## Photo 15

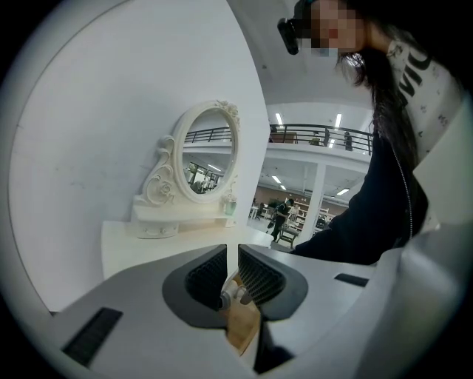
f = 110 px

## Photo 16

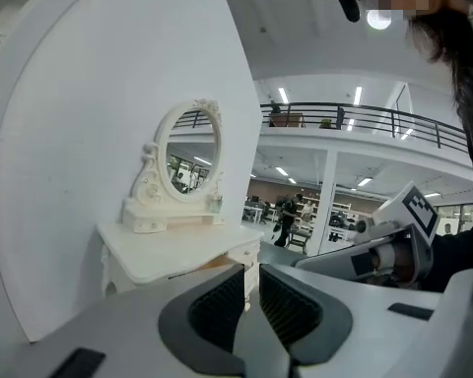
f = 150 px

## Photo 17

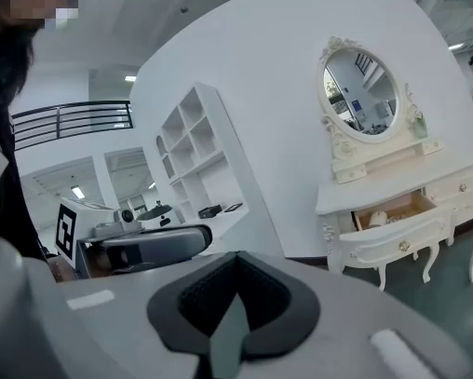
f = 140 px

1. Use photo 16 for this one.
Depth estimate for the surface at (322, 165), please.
Roughly 3.94 m.
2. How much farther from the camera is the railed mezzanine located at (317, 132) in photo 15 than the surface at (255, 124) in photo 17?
1.75 m.
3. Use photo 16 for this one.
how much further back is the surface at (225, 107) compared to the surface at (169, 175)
Roughly 0.25 m.
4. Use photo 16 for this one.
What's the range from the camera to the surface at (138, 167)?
Roughly 0.69 m.
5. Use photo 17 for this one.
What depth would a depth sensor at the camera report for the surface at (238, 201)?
Roughly 1.38 m.
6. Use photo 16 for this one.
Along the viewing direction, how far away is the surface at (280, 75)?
Roughly 3.69 m.
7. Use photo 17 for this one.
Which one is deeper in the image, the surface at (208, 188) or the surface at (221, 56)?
The surface at (208, 188).
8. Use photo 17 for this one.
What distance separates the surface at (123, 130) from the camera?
Roughly 2.26 m.
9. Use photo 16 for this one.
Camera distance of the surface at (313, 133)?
Roughly 2.88 m.
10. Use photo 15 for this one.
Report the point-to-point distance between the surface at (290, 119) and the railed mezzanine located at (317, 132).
Roughly 2.02 m.
